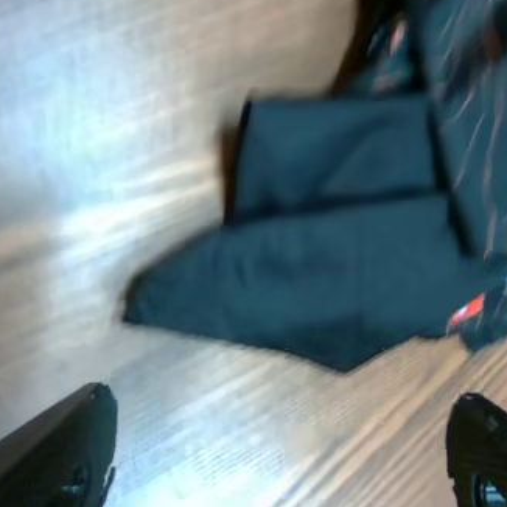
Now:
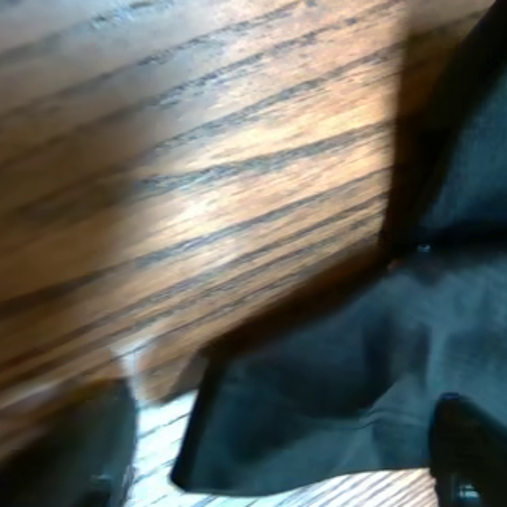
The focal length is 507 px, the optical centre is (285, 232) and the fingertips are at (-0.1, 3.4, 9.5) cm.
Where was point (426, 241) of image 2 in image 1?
[239, 213]
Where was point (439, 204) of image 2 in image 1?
[239, 200]
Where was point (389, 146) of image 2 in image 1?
[219, 175]
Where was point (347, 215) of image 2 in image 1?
[202, 206]
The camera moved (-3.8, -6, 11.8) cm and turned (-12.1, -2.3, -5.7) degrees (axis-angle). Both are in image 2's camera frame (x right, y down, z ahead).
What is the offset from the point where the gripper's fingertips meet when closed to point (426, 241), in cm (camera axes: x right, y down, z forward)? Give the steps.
Match in image 1: (239, 213)
Lens distortion: small
Corrected for the turn = (239, 213) rotated by (12.1, 2.3, 5.7) degrees = (266, 100)
Shift in x = 266 − 426 = -160 px
Pixels from centre = 266 − 285 = -19 px
Depth = (focal length × move right − pixels from centre × move ahead) / shift = (507 × (-3.8) − (-19) × 11.8) / (-160) = (-1926.6 − (-224.2)) / (-160) = -1702.4 / (-160) = 10.6 cm
Right of the camera = (x − centre x) × depth / focal length = (426 − 285) × 10.6 / 507 = 2.9 cm
Down from the camera = (y − centre y) × depth / focal length = (241 − 232) × 10.6 / 507 = 0.2 cm
Offset = (right, down, depth) − fingertips = (2.9, 0.2, 10.6) − (-0.1, 3.4, 9.5) = (3.0, -3.2, 1.1) cm
Between the fingers? no
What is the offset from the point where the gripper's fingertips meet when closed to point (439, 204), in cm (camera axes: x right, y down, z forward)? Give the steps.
Match in image 1: (239, 200)
Lens distortion: small
Corrected for the turn = (239, 200) rotated by (12.1, 2.3, 5.7) degrees = (267, 86)
Shift in x = 267 − 439 = -172 px
Pixels from centre = 267 − 285 = -18 px
Depth = (focal length × move right − pixels from centre × move ahead) / shift = (507 × (-3.8) − (-18) × 11.8) / (-172) = (-1926.6 − (-212.4)) / (-172) = -1714.2 / (-172) = 10.0 cm
Right of the camera = (x − centre x) × depth / focal length = (439 − 285) × 10.0 / 507 = 3.0 cm
Down from the camera = (y − centre y) × depth / focal length = (204 − 232) × 10.0 / 507 = -0.6 cm
Offset = (right, down, depth) − fingertips = (3.0, -0.6, 10.0) − (-0.1, 3.4, 9.5) = (3.1, -4.0, 0.5) cm
Between the fingers? no
